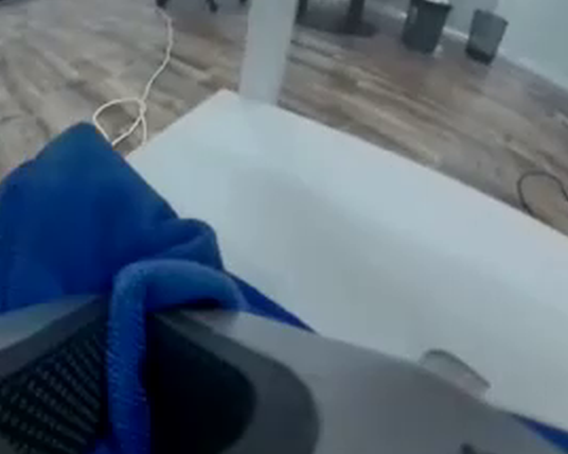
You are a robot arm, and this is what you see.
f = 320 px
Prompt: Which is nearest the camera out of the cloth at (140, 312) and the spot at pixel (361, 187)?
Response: the cloth at (140, 312)

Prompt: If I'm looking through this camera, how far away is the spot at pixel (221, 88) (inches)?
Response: 43.0 in

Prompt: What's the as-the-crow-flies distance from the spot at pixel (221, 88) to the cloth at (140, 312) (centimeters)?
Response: 114.1 cm

